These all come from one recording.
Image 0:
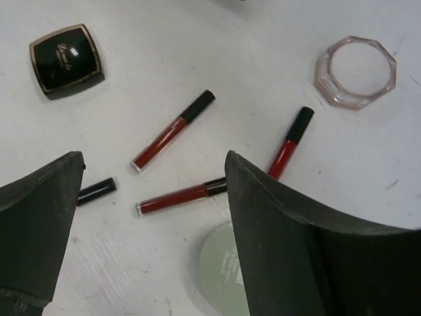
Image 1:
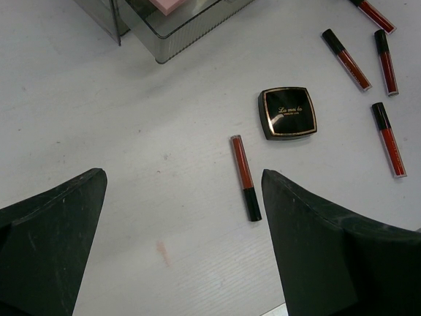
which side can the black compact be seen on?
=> Right
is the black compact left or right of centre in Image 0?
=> Left
